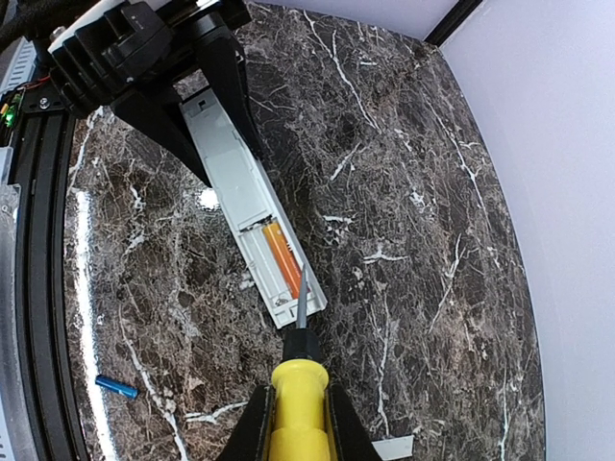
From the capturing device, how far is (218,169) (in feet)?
0.593

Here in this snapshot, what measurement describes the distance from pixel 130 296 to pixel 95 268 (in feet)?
0.154

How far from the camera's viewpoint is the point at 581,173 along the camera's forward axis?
420mm

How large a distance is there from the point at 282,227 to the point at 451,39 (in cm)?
75.8

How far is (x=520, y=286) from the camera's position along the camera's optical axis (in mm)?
499

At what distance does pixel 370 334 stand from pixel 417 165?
10.66 inches

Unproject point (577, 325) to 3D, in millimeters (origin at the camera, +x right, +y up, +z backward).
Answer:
(502, -169, -430)

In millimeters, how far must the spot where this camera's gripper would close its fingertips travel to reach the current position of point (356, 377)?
288

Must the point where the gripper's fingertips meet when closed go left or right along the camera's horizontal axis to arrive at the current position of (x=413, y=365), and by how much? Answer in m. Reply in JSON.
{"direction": "right", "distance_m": 0.146}

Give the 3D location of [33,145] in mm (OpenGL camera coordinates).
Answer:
(-313, 101, -292)

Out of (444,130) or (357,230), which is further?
(444,130)

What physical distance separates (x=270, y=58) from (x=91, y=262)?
0.376 m

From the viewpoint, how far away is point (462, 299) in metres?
0.438

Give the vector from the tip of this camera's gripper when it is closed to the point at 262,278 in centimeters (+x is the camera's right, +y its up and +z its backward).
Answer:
(-2.0, 2.6, -8.7)

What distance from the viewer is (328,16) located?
54.0cm

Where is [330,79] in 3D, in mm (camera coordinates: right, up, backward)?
(50, 239, -479)

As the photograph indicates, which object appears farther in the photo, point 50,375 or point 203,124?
point 50,375

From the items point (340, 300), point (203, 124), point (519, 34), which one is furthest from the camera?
point (519, 34)

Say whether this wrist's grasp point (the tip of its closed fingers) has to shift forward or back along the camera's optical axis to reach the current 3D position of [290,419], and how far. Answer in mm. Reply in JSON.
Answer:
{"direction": "back", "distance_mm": 21}

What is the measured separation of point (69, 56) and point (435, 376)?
18.50 inches

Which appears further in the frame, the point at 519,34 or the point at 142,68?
the point at 519,34

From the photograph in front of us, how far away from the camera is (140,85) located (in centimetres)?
14.8

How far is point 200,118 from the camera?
7.16 inches

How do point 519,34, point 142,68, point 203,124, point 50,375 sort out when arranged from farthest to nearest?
1. point 519,34
2. point 50,375
3. point 203,124
4. point 142,68

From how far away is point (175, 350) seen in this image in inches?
11.57

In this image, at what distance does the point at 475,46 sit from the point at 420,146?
1.161 ft

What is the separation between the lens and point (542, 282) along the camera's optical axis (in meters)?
0.498
